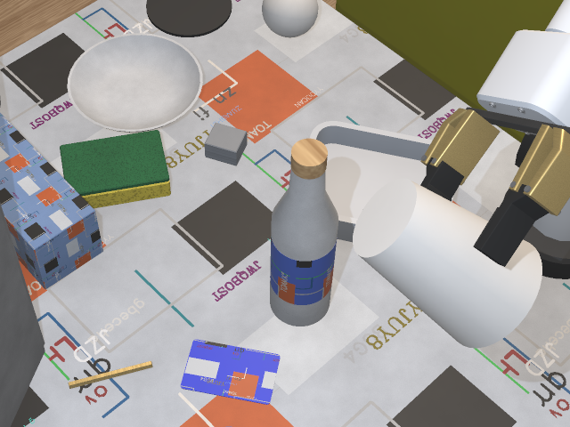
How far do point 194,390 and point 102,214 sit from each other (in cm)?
22.9

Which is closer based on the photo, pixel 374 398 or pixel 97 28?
pixel 374 398

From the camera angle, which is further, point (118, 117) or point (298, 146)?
point (118, 117)

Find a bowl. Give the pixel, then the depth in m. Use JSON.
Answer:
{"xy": [134, 82], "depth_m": 1.229}

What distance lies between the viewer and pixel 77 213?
1033 millimetres

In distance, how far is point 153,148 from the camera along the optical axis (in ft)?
3.727

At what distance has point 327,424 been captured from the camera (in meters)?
0.985

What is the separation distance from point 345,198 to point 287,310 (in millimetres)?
166

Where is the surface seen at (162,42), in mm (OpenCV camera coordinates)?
(-142, -199, 1239)

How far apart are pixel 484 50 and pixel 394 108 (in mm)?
379

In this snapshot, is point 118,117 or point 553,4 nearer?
point 118,117

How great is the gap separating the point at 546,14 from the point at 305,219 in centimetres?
64.8

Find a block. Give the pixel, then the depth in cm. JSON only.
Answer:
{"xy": [225, 144], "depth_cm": 115.0}

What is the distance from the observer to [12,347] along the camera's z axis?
937mm

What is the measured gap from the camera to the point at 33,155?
1.075 m

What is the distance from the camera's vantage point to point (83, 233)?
1.047 metres

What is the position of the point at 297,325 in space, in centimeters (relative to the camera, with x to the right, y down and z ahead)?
(1.3, 10.9, 104.4)

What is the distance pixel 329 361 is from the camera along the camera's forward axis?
40.33 inches

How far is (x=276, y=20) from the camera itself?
4.074 feet
